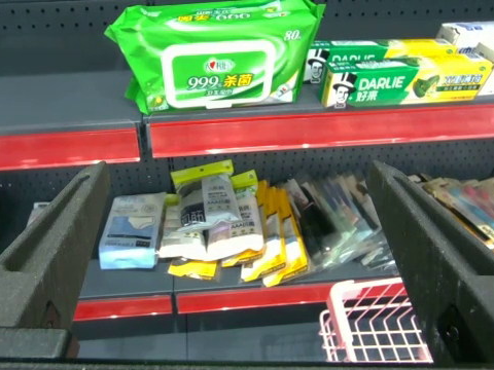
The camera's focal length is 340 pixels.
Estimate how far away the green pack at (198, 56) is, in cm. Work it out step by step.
Physical span: about 18.0 cm
Endpoints: (128, 60), (307, 51)
Apparent span = sqrt((307 - 128)^2 + (60 - 51)^2) = 179 px
Depth = focal length * physical span / apparent span = 340 * 18.0 / 179 = 34.2 cm
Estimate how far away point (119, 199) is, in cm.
77.8
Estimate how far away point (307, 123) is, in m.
0.379
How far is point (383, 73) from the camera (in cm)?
36.1
